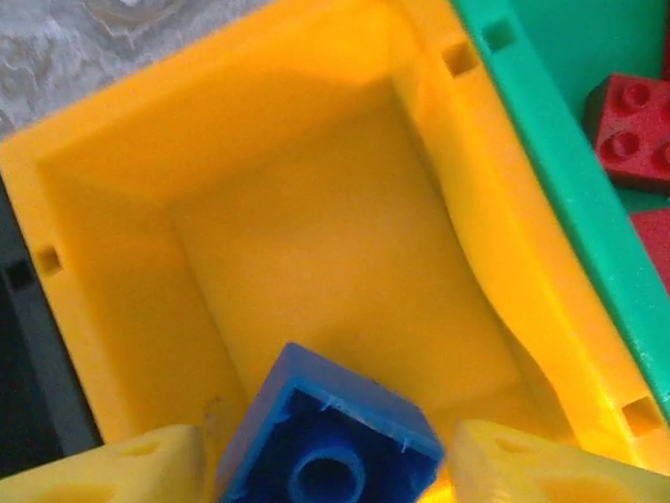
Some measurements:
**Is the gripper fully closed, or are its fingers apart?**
The gripper is partly open, with its fingers apart.

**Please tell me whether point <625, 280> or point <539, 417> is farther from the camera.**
point <539, 417>

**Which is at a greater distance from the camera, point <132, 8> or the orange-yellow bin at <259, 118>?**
point <132, 8>

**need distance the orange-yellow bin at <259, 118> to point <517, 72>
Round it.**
~3 in

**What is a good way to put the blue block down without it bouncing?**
Lower it gently before releasing

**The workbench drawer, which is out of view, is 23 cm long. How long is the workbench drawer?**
The workbench drawer is 23 cm long.

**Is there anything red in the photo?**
Yes, there are red bricks at the right side.

